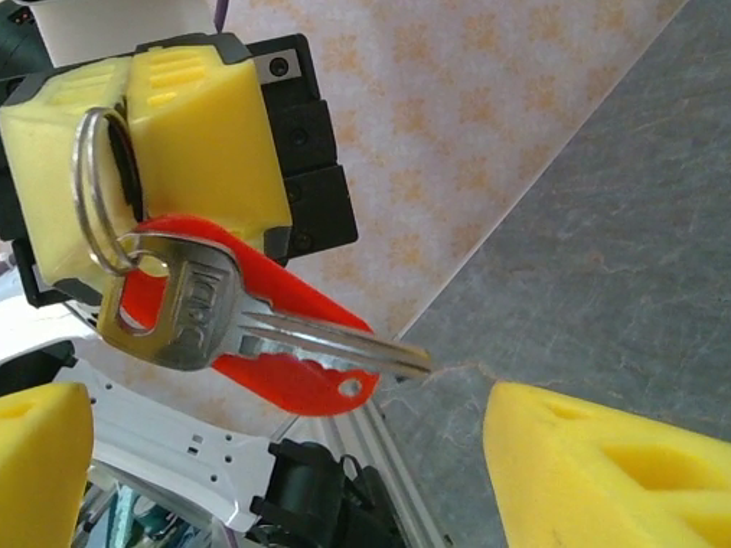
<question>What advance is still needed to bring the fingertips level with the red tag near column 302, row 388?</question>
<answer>It's 0.6cm.</answer>
